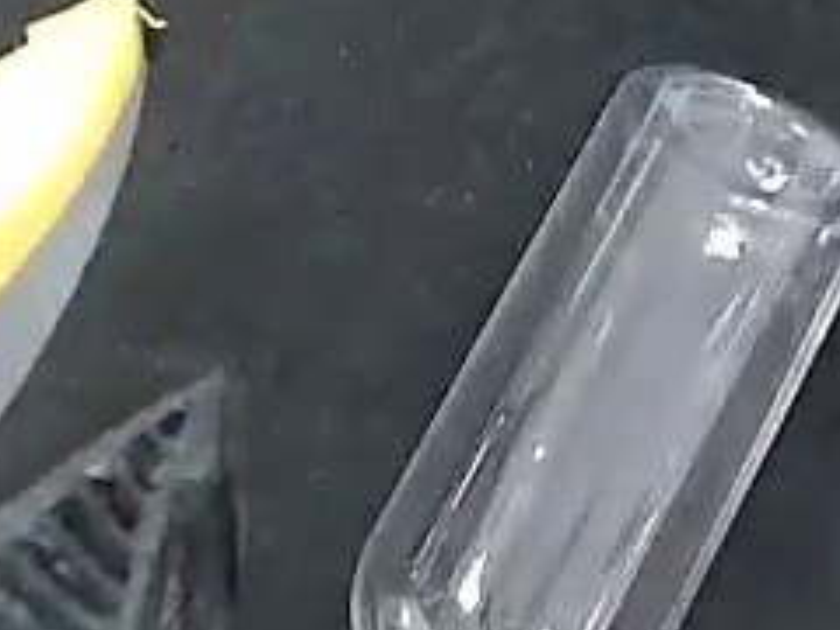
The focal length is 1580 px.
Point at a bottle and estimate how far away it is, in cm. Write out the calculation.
Position in the image: (572, 488)
Opposite edges: (441, 405), (719, 545)
Size in the image = √((719 - 441)² + (545 - 405)²) = 311 px
Actual size ≈ 4.6 cm
Depth = focal length × actual size / size in the image = 1580 × 4.6 / 311 = 23.4 cm
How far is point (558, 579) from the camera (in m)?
0.22
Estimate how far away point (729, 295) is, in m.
0.23
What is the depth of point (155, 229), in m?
0.26
